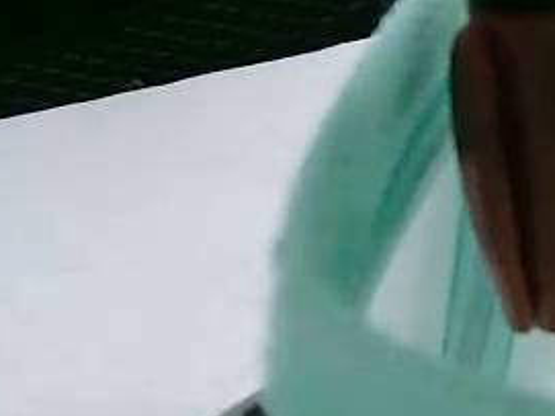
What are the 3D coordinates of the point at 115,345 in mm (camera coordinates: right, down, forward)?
(-61, 52, 358)

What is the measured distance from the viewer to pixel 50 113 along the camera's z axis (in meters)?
0.498

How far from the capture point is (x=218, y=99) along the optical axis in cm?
47.9

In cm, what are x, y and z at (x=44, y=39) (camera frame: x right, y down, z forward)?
(-21.0, -15.2, 86.7)

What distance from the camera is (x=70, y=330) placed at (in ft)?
1.211

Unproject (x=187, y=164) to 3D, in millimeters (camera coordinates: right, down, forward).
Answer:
(-42, -20, 440)

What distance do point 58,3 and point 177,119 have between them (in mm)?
428

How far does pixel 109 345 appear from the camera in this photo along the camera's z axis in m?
0.359

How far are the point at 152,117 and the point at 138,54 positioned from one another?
43.3 cm

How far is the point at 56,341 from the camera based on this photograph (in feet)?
1.203

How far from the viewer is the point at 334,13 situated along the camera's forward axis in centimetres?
90.2

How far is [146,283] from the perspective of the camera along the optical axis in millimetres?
382

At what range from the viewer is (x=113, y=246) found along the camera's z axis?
404 millimetres

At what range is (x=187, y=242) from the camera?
1.303 ft
